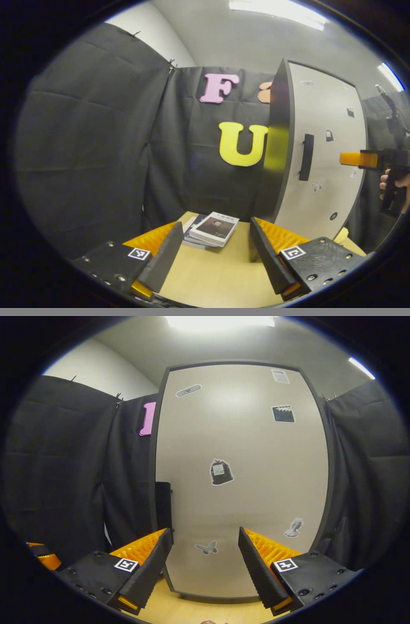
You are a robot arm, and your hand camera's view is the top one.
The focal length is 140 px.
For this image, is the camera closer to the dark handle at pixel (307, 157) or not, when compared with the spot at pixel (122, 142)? Yes
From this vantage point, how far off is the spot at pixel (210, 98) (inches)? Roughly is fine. About 39 inches
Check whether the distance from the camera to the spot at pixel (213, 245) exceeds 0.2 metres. Yes
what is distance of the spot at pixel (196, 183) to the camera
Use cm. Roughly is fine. About 92 centimetres
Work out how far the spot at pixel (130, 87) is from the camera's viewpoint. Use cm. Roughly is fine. About 74 centimetres
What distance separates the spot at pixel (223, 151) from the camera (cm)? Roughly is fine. About 90 centimetres
